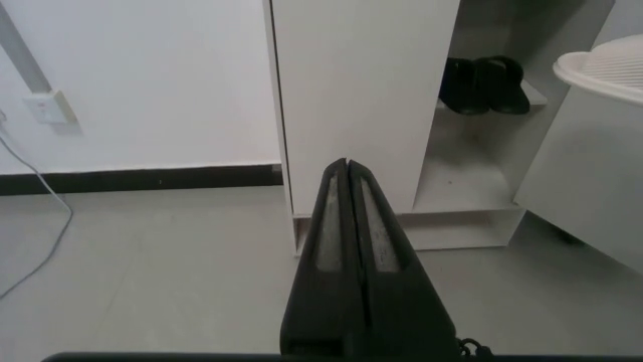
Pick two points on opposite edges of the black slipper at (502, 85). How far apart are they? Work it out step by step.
Actual span ~ 9.5 cm
Endpoints: (479, 91), (520, 82)
Apparent span = sqrt((520 - 479)**2 + (91 - 82)**2) = 42 px
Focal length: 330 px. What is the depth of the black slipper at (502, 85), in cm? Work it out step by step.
Depth = focal length * actual span / apparent span = 330 * 9.5 / 42 = 74.6 cm
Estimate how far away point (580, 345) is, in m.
0.719
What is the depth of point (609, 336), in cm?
73.0
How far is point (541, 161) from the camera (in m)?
0.706
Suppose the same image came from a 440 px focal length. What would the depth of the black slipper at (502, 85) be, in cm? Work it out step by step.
Depth = focal length * actual span / apparent span = 440 * 9.5 / 42 = 99.5 cm
